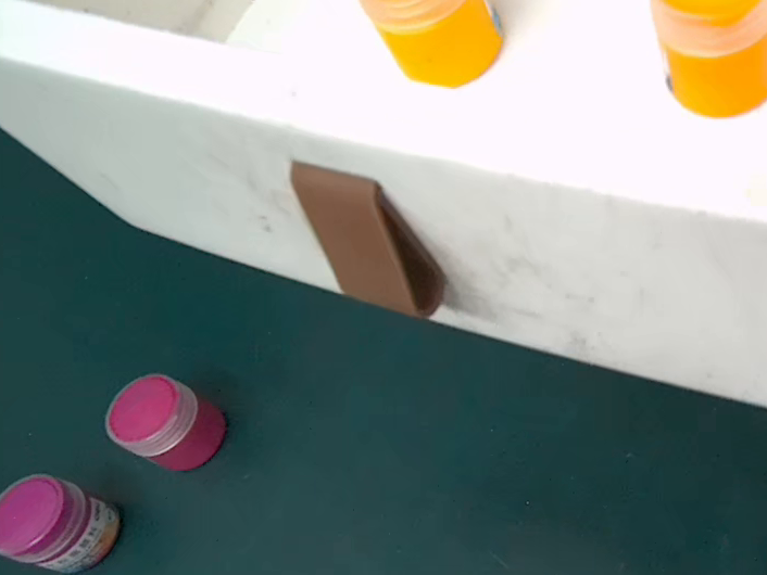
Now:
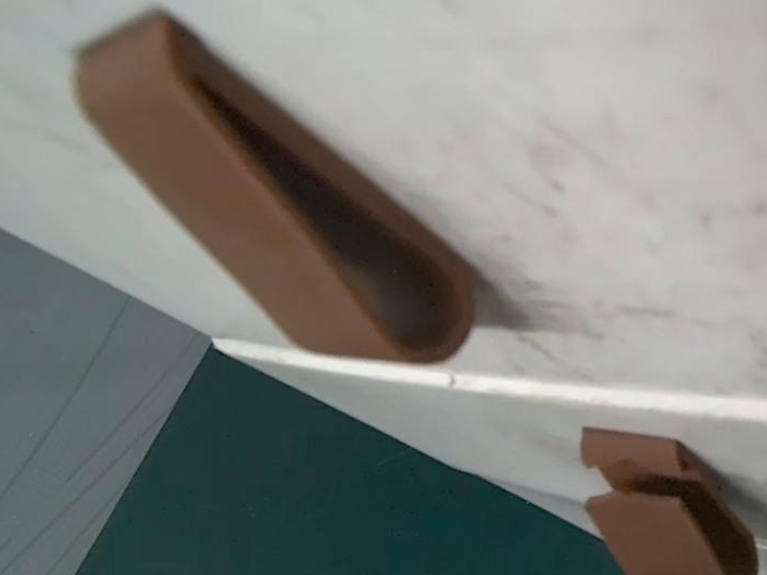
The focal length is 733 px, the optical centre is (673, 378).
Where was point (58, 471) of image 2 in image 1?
out of view
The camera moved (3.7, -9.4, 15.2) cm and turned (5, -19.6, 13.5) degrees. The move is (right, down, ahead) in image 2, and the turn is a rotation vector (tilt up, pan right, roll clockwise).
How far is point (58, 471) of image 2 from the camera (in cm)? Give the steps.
Same point in image 1: out of view, so can't triangulate
Depth ≈ 51.3 cm
